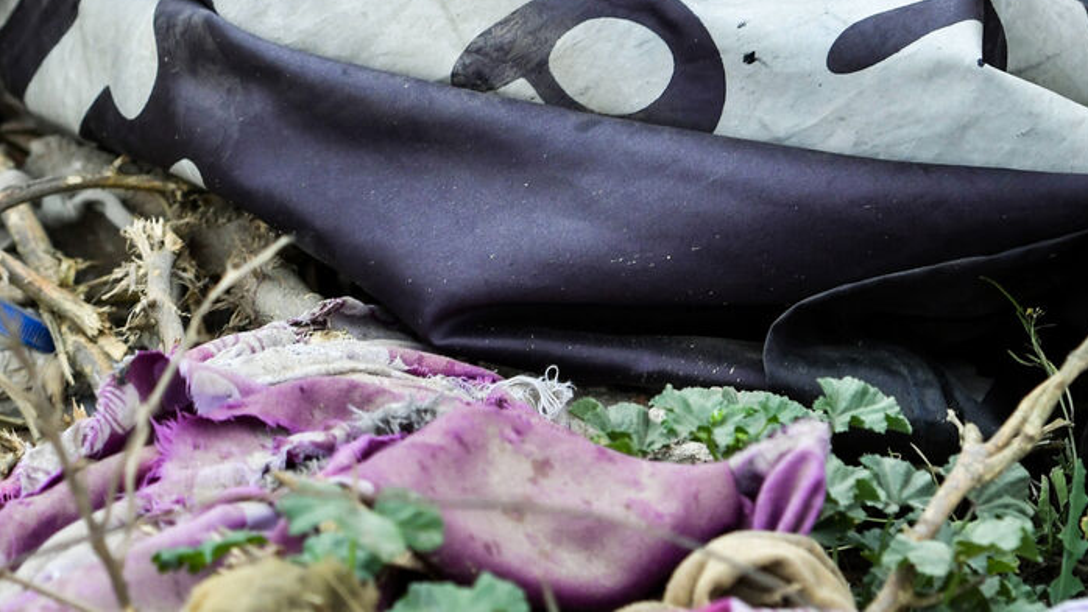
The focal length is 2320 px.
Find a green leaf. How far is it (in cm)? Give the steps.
Pixel: (722, 415)
Edges: (650, 407), (806, 415)
Size in the image = √((806 − 650)² + (415 − 407)²) = 156 px
Real size ≈ 3.7 cm
Distance = focal length × real size / size in the image = 2320 × 3.7 / 156 = 55.0 cm
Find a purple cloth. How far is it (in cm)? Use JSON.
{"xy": [633, 78], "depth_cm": 58.6}
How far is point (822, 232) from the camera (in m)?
0.57
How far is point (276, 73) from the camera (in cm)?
60.9
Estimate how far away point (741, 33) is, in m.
0.58
